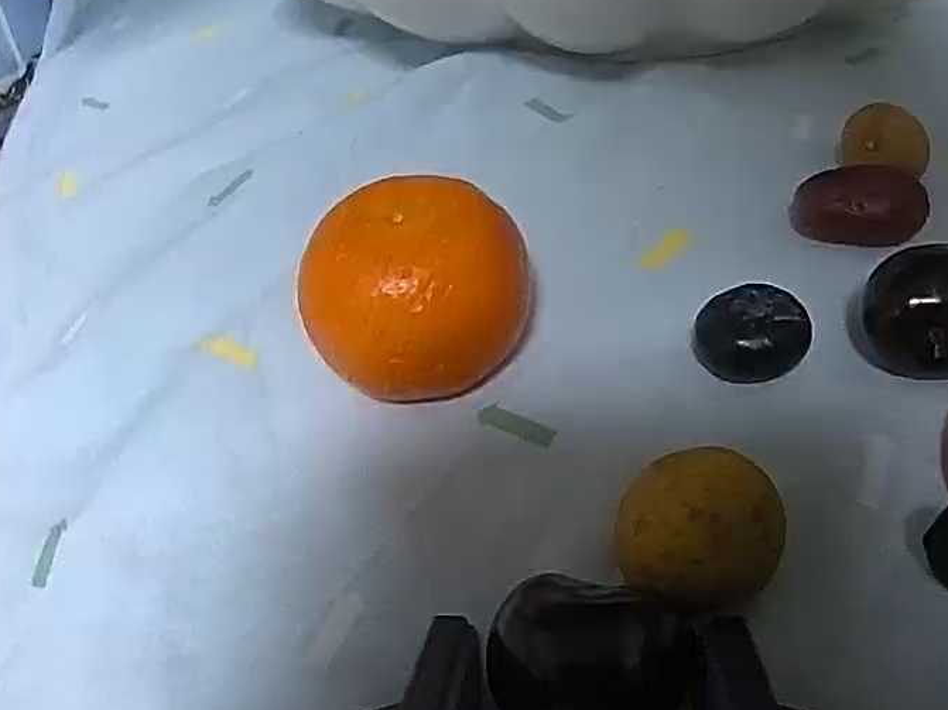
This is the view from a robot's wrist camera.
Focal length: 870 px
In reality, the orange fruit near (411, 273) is 4 centimeters wide.
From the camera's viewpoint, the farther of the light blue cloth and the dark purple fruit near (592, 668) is the light blue cloth.
